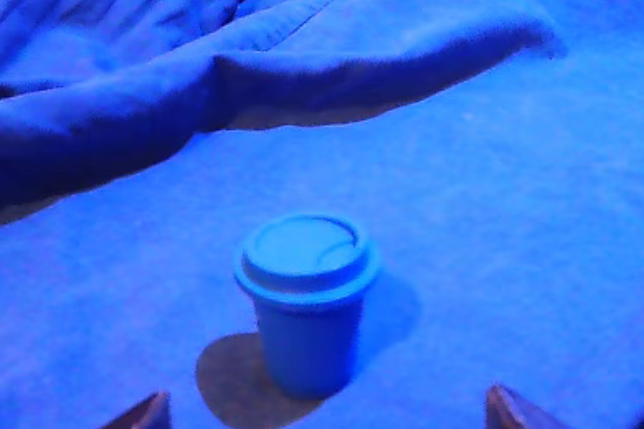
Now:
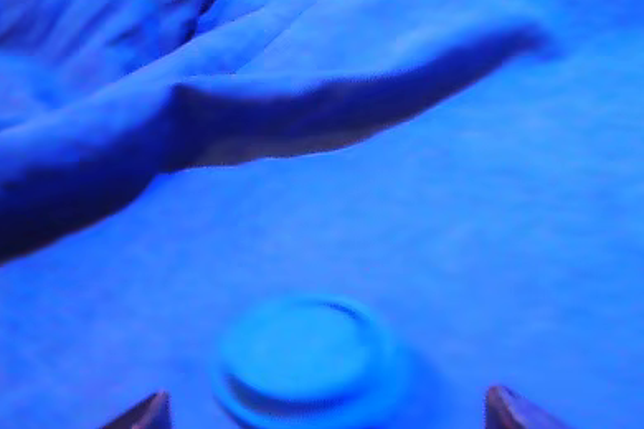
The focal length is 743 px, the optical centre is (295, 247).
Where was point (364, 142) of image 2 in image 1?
[376, 118]
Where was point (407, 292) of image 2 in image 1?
[400, 236]
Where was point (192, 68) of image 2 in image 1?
[230, 45]
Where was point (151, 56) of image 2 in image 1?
[194, 35]
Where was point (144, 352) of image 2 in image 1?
[179, 267]
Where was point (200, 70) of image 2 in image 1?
[237, 46]
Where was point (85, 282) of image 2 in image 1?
[132, 214]
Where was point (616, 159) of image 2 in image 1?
[597, 141]
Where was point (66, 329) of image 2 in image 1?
[116, 247]
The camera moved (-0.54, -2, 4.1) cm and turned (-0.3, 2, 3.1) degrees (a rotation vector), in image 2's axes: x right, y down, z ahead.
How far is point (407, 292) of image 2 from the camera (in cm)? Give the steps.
Match in image 1: (400, 236)
Lens distortion: small
Without the rotation = (400, 236) rotated by (0.3, -2, -3.1) degrees = (373, 227)
Disparity in y = 227 − 292 = -65 px
Pixels from centre = 227 − 247 = -20 px
Depth = (focal length × move down − pixels from centre × move ahead) ÷ disparity = (743 × (-2) − (-20) × 4.1) ÷ (-65) = (-1486 − (-82)) ÷ (-65) = -1404 ÷ (-65) = 21.6 cm
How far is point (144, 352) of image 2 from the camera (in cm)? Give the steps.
Match in image 1: (179, 267)
Lens distortion: small
Without the rotation = (179, 267) rotated by (0.3, -2, -3.1) degrees = (153, 270)
Disparity in y = 270 − 352 = -82 px
Pixels from centre = 270 − 247 = 23 px
Depth = (focal length × move down − pixels from centre × move ahead) ÷ disparity = (743 × (-2) − 23 × 4.1) ÷ (-82) = (-1486 − 94.3) ÷ (-82) = -1580.3 ÷ (-82) = 19.3 cm
